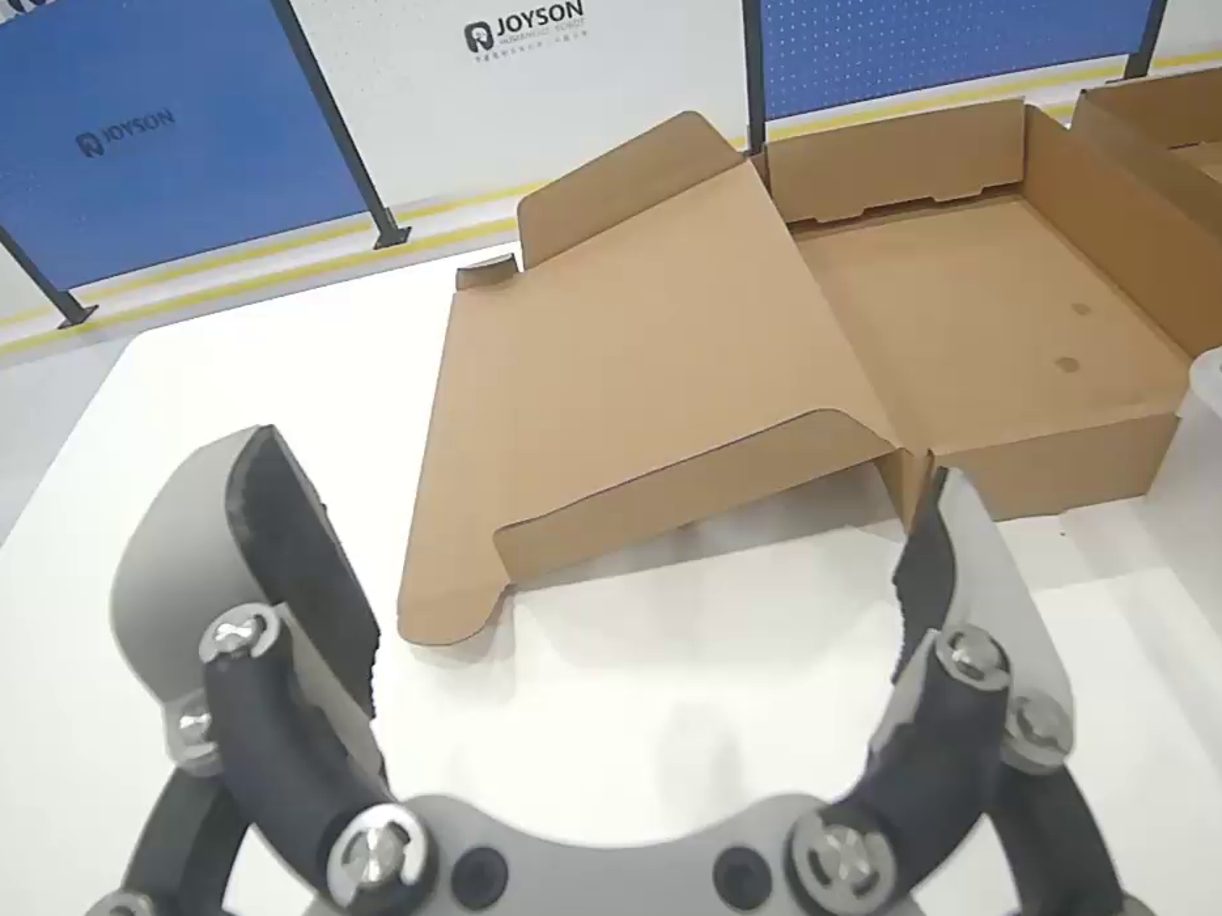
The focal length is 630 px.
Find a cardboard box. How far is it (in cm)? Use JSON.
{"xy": [678, 357], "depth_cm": 37.6}
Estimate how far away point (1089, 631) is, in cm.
26.8
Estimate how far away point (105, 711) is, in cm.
33.3
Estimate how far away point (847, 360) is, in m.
0.318
